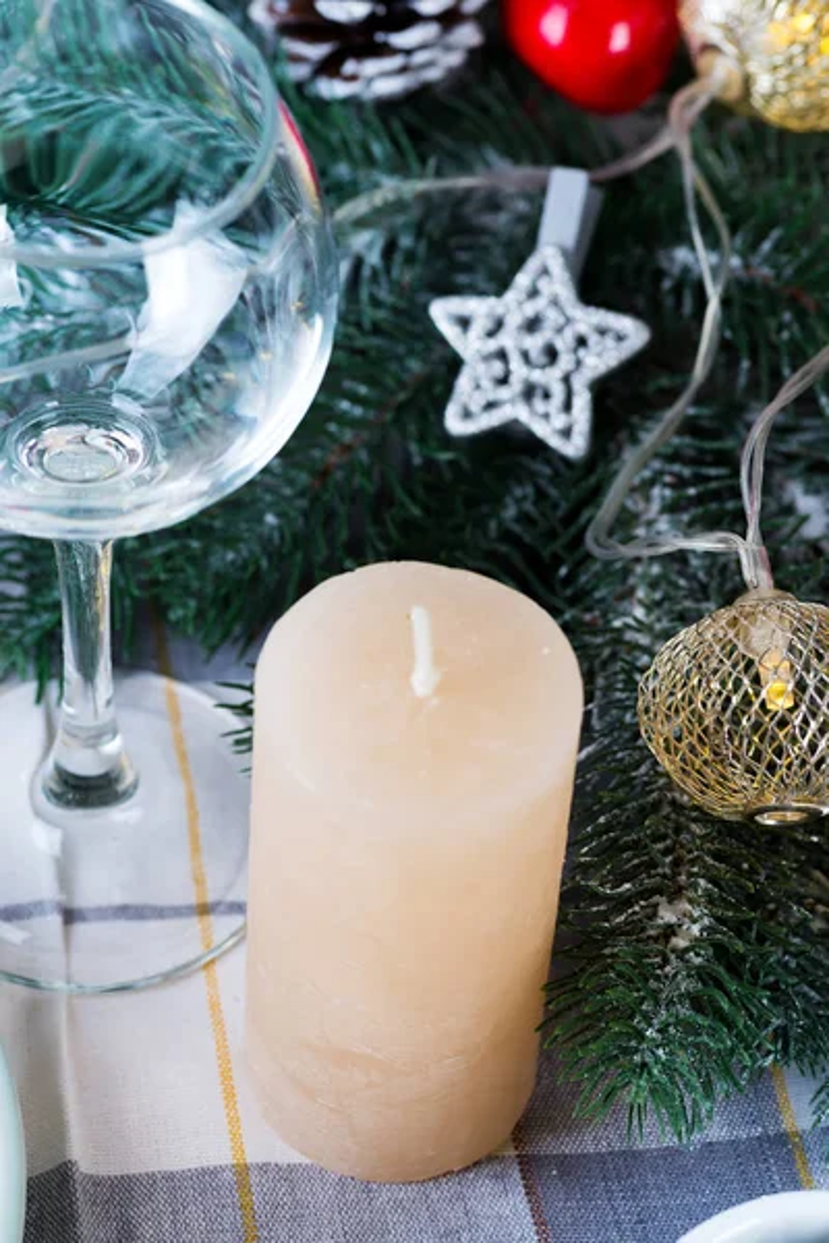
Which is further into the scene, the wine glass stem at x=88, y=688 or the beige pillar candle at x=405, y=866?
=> wine glass stem
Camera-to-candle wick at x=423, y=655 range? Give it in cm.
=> 46.7
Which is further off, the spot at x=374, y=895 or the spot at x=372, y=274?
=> spot at x=372, y=274
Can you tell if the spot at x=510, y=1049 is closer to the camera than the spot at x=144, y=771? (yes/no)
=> yes
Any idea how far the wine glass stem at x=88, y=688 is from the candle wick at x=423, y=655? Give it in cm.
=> 12.0
